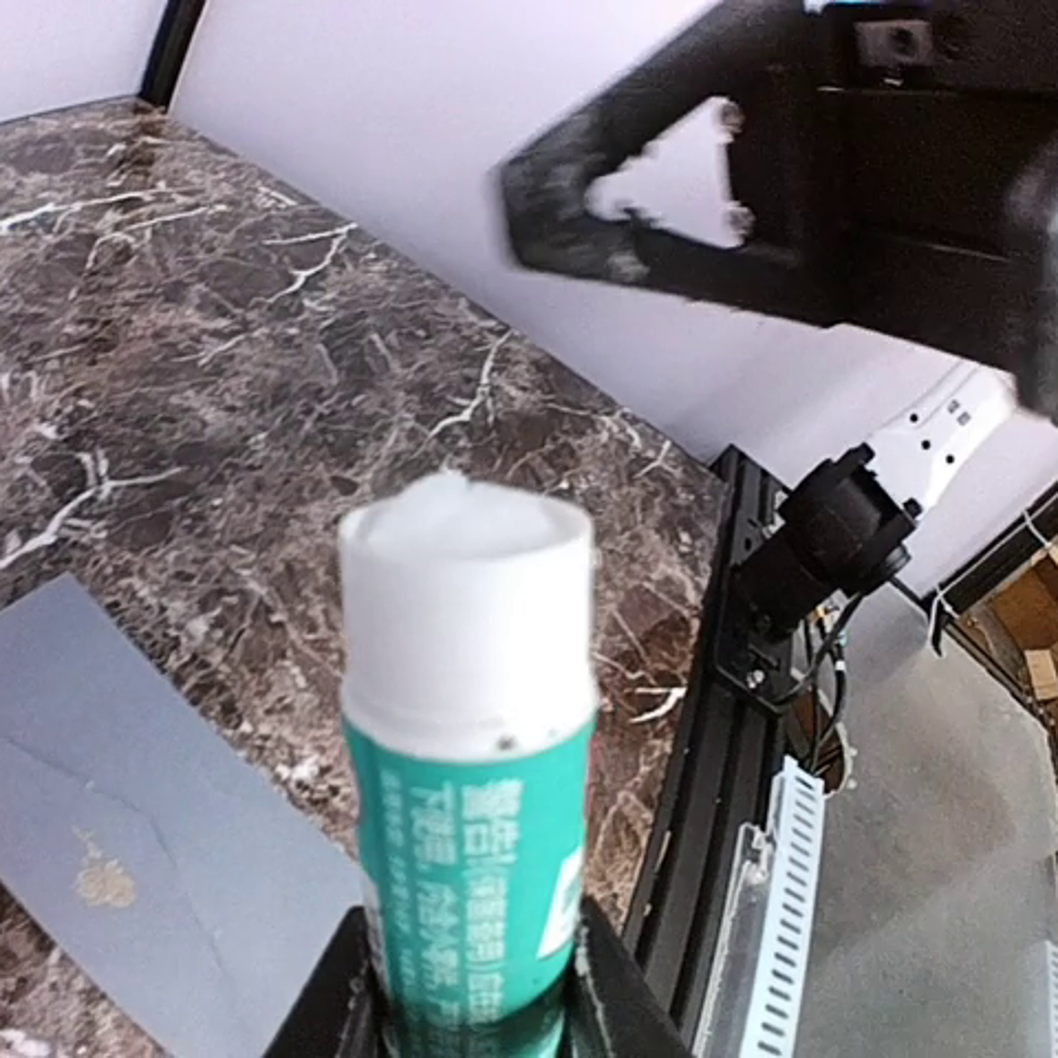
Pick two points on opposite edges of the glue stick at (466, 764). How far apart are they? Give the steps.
Real size ≈ 2.0 cm
Opposite edges: (356, 766), (588, 763)
Size in pixels = √((588 - 356)² + (766 - 763)²) = 232 px
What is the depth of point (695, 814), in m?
0.387
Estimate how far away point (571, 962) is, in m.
0.072
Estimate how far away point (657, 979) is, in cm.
30.9
